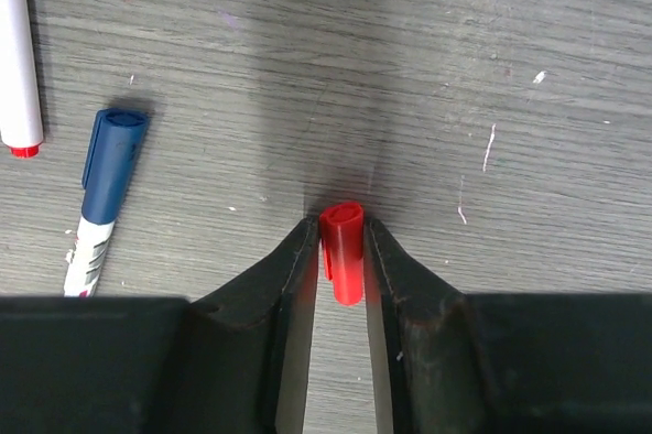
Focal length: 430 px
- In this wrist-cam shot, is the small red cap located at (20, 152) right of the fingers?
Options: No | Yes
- No
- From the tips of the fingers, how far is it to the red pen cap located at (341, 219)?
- 0.5 inches
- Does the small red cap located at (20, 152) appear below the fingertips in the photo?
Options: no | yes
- no
